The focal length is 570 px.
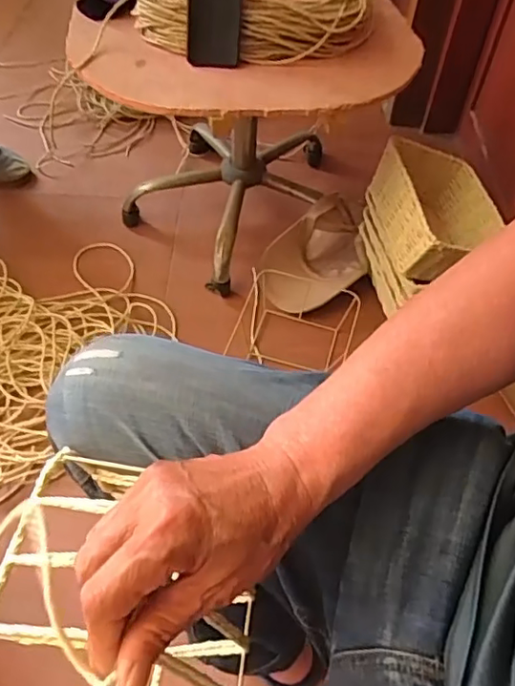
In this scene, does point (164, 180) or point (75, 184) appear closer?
point (164, 180)

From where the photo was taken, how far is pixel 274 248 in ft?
3.716

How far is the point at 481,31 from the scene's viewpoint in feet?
4.047

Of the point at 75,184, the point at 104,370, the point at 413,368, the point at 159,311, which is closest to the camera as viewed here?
the point at 413,368

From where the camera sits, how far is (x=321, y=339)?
1025mm

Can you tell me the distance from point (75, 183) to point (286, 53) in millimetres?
630

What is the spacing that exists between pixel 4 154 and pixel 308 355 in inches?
31.22

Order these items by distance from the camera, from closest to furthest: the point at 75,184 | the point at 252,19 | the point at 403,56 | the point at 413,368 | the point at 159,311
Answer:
the point at 413,368 → the point at 252,19 → the point at 403,56 → the point at 159,311 → the point at 75,184

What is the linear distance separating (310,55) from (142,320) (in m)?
0.516

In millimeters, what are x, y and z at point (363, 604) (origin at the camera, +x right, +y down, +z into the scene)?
(67, 165, 375)

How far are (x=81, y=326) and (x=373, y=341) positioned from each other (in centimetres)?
72.2

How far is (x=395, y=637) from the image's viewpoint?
1.143 ft

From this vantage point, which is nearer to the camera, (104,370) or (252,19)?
(104,370)

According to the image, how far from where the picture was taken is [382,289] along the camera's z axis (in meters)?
1.035

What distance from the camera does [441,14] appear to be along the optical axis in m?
1.144

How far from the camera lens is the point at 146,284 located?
1.080 m

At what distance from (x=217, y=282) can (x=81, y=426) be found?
0.639m

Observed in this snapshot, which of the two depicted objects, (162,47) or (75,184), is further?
(75,184)

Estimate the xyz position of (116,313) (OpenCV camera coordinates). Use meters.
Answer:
(-0.254, -0.054, 1.022)

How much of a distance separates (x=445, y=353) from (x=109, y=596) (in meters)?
0.236

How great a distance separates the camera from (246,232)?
1172 millimetres

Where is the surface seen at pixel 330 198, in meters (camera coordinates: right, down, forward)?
(0.139, -0.277, 1.083)

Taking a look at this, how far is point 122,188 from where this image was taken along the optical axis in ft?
4.118
